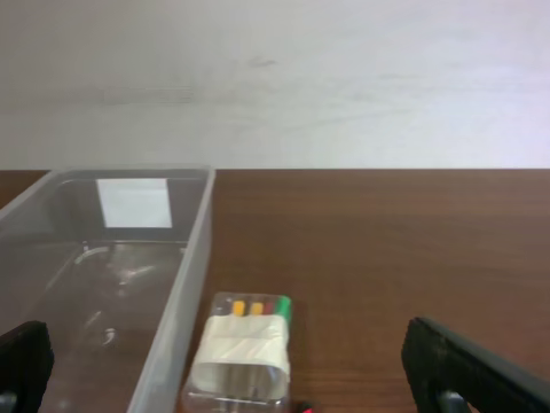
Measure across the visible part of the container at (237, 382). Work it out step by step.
True size: about 6.3 cm
Opposite edges: (198, 352), (287, 353)
Size in pixels = sqrt((287 - 198)^2 + (353 - 352)^2) = 89 px
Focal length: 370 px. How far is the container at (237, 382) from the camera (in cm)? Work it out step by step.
Depth = focal length * true size / size in pixels = 370 * 6.3 / 89 = 26.2 cm
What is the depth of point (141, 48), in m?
0.58
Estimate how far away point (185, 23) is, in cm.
55.1
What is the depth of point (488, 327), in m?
0.31
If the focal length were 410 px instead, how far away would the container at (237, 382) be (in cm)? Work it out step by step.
Depth = focal length * true size / size in pixels = 410 * 6.3 / 89 = 29.0 cm
